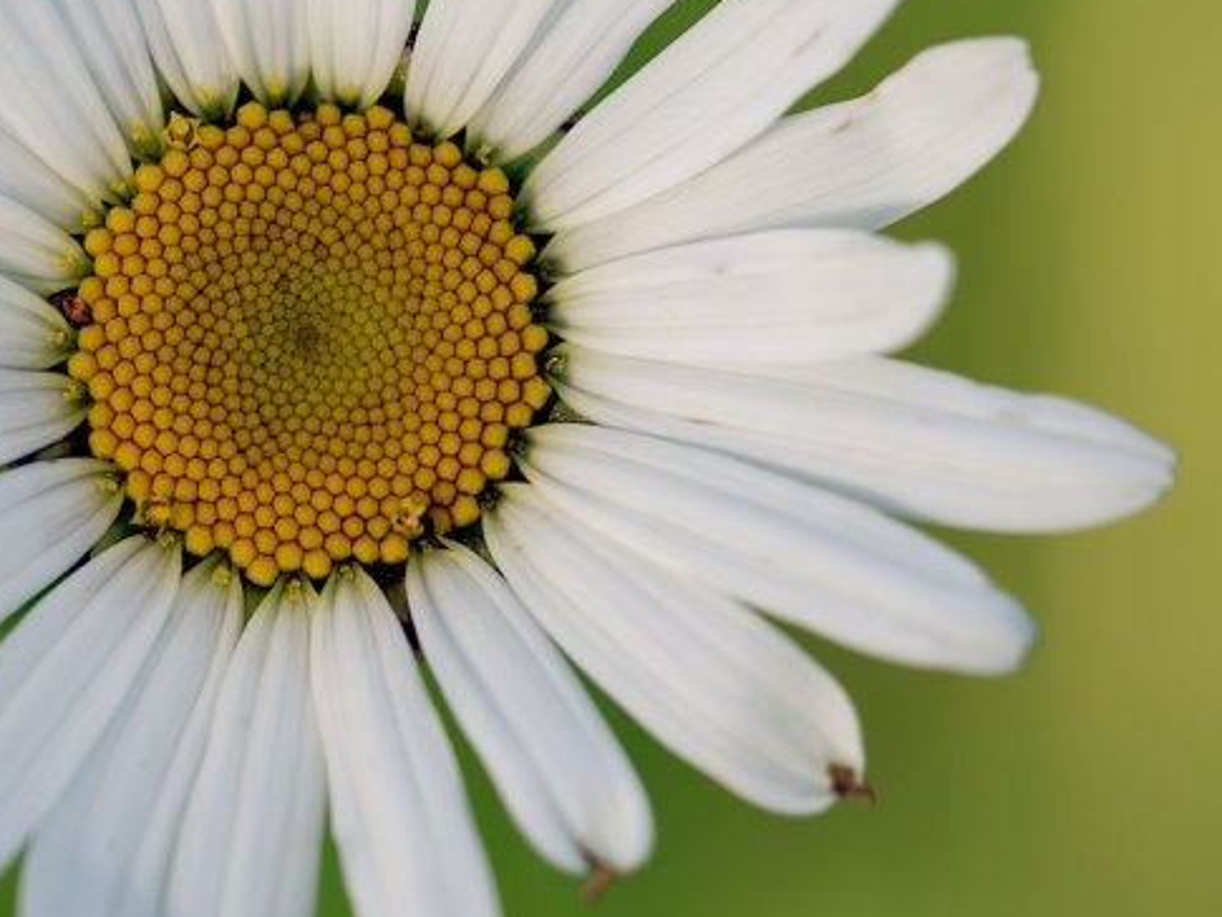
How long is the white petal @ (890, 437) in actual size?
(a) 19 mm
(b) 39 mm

a

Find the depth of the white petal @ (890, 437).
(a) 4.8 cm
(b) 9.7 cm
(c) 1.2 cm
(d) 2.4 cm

b

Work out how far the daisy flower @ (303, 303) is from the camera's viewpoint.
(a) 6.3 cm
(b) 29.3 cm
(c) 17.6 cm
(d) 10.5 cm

d

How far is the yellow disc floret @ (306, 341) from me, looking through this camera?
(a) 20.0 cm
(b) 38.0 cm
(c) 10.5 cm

c

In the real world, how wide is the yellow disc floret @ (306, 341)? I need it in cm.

1.5 cm.

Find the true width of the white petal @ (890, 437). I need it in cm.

0.4 cm.

